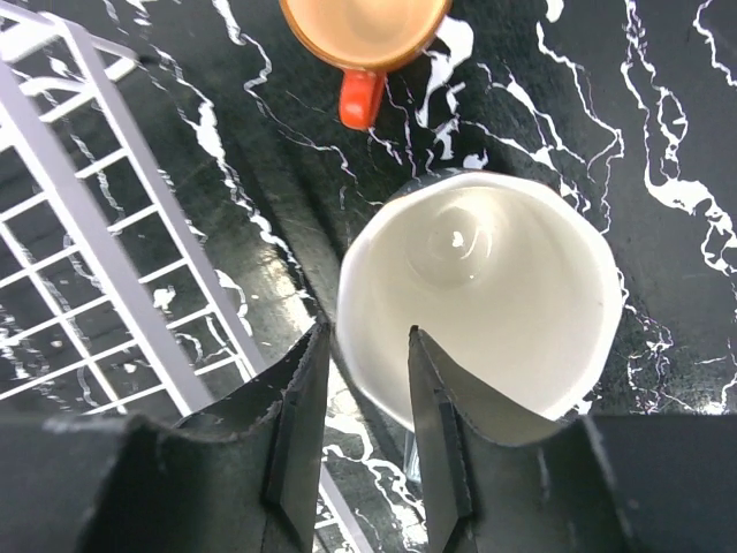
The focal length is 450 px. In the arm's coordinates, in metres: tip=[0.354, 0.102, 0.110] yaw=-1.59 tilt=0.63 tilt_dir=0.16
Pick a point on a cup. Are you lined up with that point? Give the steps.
Cup: pixel (495, 300)
Going straight down, the gripper lands at: (393, 271)
Gap right in the picture ≈ 0.050 m
Gap up in the picture ≈ -0.003 m
Picture right, in the arm's axes = (cos(yaw), sin(yaw)) = (cos(-1.59), sin(-1.59)) = (-0.019, -1.000)
Picture up, in the arm's axes = (-sin(yaw), cos(yaw)) = (1.000, -0.019)
Move = gap right · picture right + gap up · picture up = 0.050 · (-0.019, -1.000) + (-0.003) · (1.000, -0.019) = (-0.004, -0.050) m
Target = tip + move = (0.354, 0.102) + (-0.004, -0.050) = (0.350, 0.052) m
Length of the move = √((-0.004)² + (-0.050)²) = 0.050 m
Lined up (within 0.02 m)? 0.050 ≥ 0.02, so no
